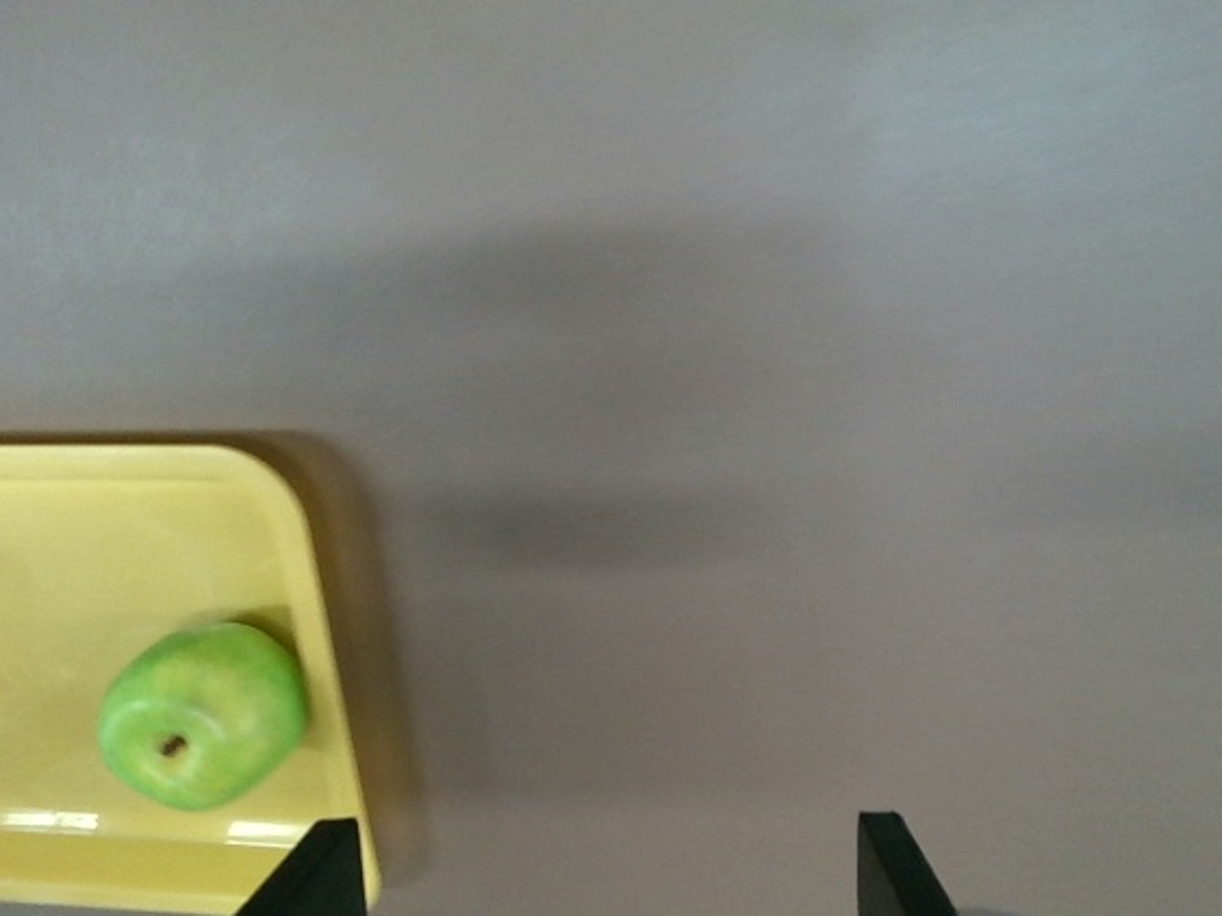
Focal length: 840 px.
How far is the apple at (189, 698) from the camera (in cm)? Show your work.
Real size ≈ 7.4 cm
Opposite edges: (150, 649), (257, 783)
Size in pixels = √((257 - 150)² + (783 - 649)²) = 171 px
Depth = focal length × real size / size in pixels = 840 × 7.4 / 171 = 36.4 cm
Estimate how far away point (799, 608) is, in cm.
36.9
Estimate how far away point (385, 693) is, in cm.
41.1
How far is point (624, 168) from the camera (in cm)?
30.7
